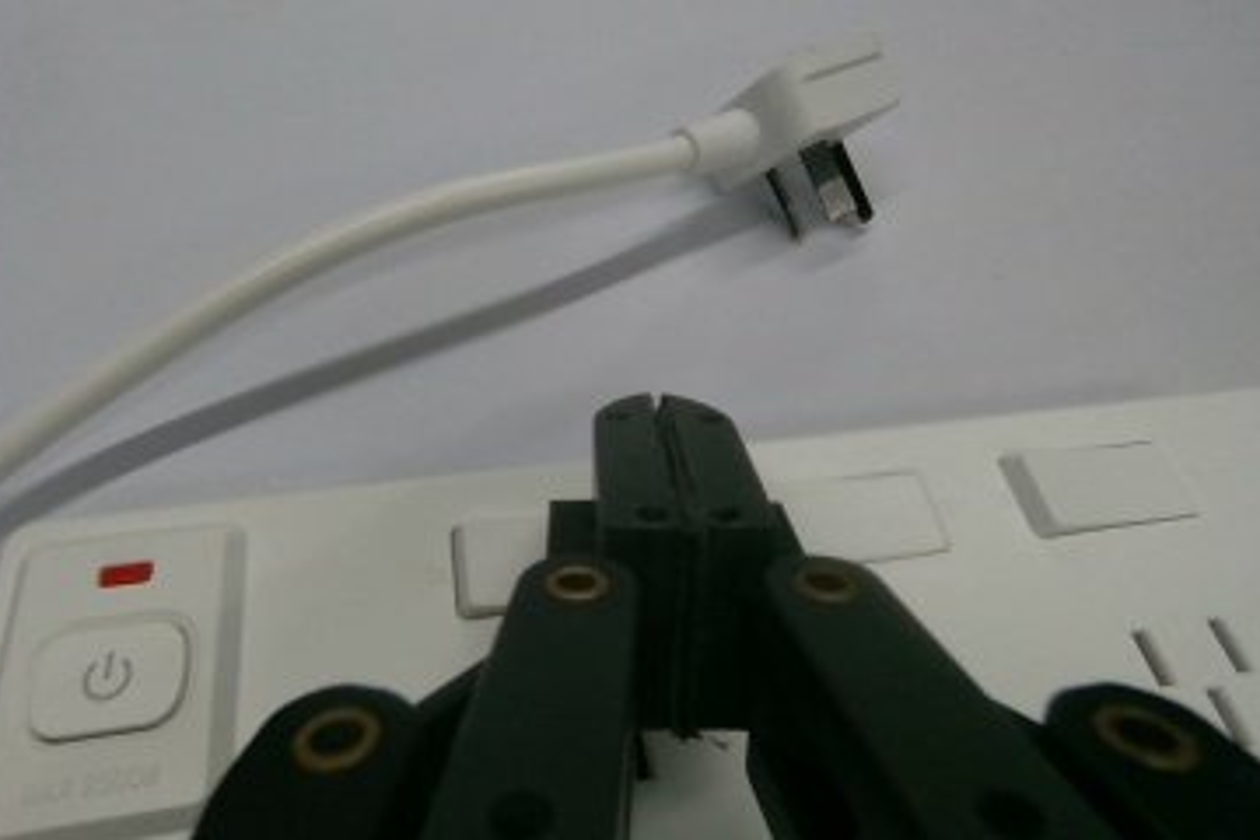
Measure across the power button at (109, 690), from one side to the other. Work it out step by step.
Real size ≈ 1.3 cm
Edges: (101, 627), (115, 731)
Apparent size = √((115 − 101)² + (731 − 627)²) = 105 px
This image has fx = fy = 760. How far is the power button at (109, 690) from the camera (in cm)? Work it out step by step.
Depth = focal length × real size ÷ apparent size = 760 × 1.3 ÷ 105 = 9.4 cm
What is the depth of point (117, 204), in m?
0.173
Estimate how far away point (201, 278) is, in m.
0.163
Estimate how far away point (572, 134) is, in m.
0.196
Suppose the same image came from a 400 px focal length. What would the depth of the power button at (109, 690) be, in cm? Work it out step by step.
Depth = focal length × real size ÷ apparent size = 400 × 1.3 ÷ 105 = 5.0 cm
